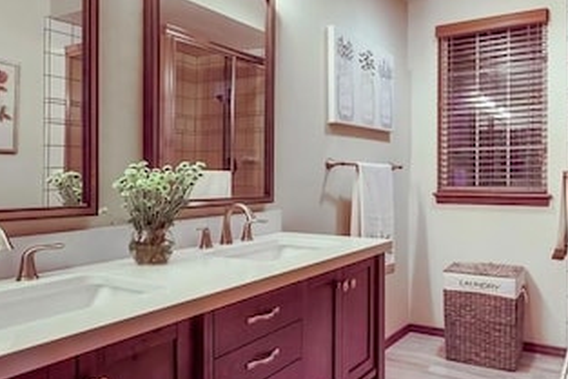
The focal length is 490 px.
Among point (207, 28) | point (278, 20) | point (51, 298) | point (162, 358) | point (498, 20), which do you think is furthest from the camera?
point (498, 20)

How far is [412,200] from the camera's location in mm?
3348

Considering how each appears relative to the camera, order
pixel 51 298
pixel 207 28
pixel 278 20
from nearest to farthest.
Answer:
pixel 51 298, pixel 207 28, pixel 278 20

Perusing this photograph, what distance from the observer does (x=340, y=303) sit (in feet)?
5.20

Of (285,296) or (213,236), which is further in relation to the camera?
(213,236)

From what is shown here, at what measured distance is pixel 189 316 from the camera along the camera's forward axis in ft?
3.45

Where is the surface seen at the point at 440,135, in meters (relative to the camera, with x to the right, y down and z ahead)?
(1.09, -0.38, 3.23)

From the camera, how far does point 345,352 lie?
163cm

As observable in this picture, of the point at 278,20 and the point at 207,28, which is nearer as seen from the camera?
the point at 207,28

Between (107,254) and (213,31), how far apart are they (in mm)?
887

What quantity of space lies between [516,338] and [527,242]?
2.02 feet

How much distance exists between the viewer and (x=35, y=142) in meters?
1.39

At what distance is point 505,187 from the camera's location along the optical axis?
2.99 m

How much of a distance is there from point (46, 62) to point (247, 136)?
2.63ft

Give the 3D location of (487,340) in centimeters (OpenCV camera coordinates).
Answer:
(119, 88, 269)

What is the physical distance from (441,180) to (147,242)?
7.63 ft

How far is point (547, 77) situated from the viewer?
9.21 ft

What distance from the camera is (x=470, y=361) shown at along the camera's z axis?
275cm

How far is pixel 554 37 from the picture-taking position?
2.75 m

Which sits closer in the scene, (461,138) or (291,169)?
(291,169)

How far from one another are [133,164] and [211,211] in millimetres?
374

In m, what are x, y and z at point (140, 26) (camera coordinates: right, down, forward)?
(-0.44, -0.53, 1.64)

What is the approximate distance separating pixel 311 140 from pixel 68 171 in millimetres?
1219
